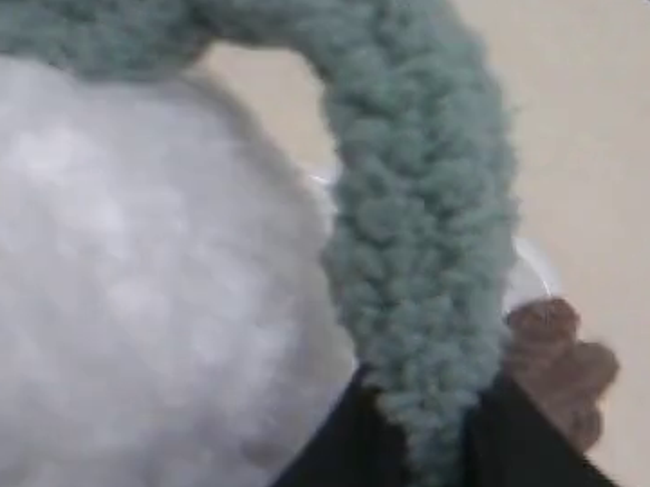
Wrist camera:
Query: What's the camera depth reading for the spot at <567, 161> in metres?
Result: 0.330 meters or so.
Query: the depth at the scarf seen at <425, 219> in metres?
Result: 0.101 meters or so.
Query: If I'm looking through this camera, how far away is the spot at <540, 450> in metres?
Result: Somewhere near 0.086 meters.
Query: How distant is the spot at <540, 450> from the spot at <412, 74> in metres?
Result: Close to 0.043 meters.
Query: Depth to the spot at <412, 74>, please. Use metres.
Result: Somewhere near 0.099 meters.
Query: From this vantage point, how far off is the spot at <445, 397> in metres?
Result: Roughly 0.098 meters.
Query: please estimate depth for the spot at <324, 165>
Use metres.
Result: The spot at <324, 165> sits about 0.311 meters away.
